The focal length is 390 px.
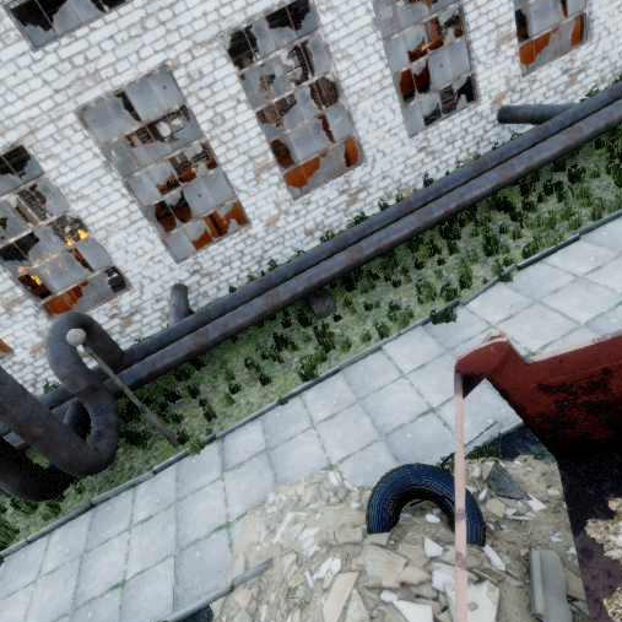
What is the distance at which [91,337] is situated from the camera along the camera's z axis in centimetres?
980

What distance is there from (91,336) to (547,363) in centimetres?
993

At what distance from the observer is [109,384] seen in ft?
31.3

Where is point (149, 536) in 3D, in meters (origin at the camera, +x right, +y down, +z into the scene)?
(-2.97, 4.12, 7.10)

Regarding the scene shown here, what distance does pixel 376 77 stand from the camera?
1237 centimetres

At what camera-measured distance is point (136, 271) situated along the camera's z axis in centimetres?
1276

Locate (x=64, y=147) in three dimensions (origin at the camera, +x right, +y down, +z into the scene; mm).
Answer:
(-6953, -4592, 10686)

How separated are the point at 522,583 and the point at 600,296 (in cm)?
538

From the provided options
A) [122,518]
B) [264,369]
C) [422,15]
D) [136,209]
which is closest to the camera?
[122,518]

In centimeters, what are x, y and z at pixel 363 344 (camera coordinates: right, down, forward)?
(117, 75, 896)

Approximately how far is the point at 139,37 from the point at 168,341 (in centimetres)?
814

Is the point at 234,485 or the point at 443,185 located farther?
the point at 443,185

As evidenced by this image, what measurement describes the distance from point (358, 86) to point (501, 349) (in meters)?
11.6

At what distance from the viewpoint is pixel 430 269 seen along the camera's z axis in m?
10.2

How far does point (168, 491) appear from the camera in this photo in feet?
25.5

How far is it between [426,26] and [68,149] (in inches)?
1135

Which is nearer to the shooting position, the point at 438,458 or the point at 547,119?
the point at 438,458

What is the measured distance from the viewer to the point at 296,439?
754cm

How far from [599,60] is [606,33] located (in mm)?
804

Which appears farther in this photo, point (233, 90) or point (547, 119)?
point (547, 119)

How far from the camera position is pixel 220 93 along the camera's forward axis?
11272 millimetres

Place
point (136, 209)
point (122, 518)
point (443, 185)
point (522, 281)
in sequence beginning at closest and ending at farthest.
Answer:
point (122, 518) < point (522, 281) < point (443, 185) < point (136, 209)

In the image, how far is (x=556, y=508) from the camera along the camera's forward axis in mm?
5021
